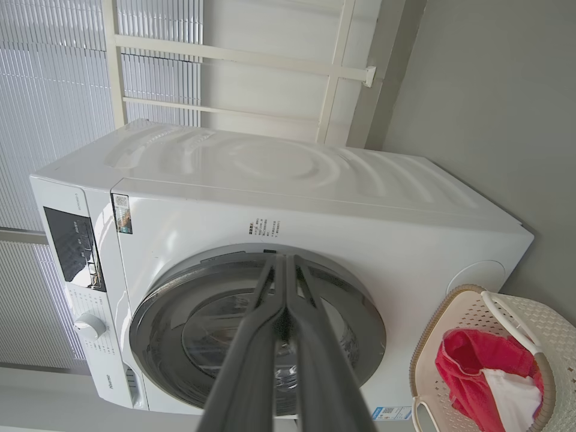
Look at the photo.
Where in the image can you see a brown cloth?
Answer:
No brown cloth in view, so I can't say.
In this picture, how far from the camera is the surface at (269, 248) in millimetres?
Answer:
about 458 millimetres
